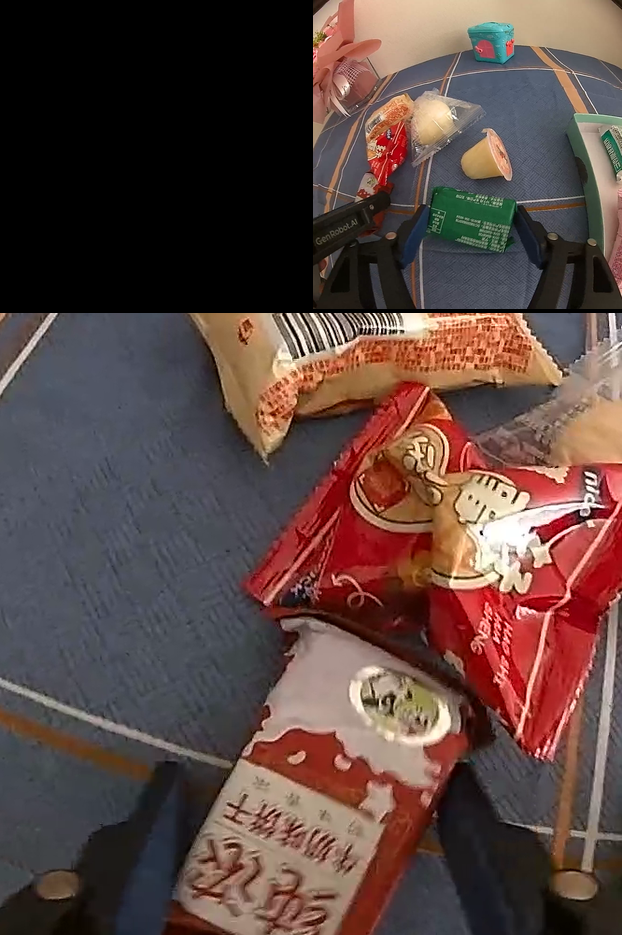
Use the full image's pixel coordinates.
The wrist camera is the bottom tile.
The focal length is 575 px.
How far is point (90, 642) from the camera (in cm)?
13.0
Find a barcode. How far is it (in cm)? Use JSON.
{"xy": [365, 324], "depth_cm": 12.6}
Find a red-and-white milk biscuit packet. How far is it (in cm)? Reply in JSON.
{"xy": [312, 820], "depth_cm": 10.2}
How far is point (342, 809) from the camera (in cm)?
10.3
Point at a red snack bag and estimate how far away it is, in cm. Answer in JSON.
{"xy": [461, 556], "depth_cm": 10.2}
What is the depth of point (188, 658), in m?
0.132
